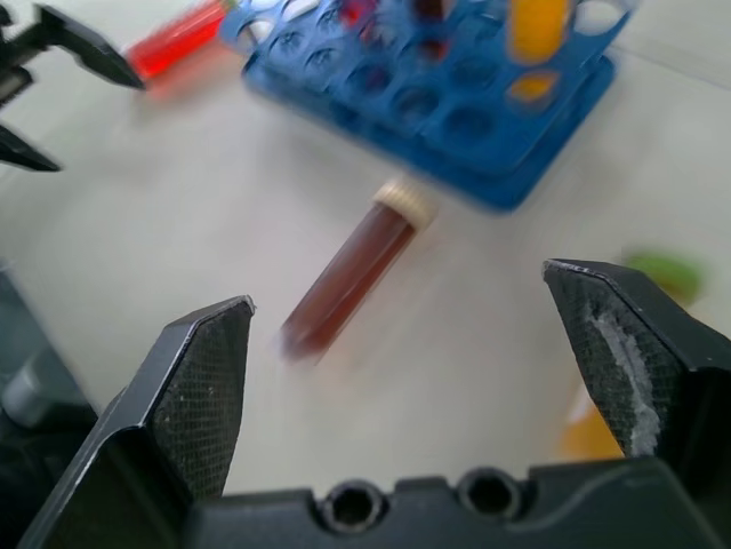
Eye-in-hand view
Q: Order the spot at (198, 421) and the maroon tube at (342, 269) by distance to the camera: which is closest?
A: spot at (198, 421)
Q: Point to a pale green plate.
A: not visible
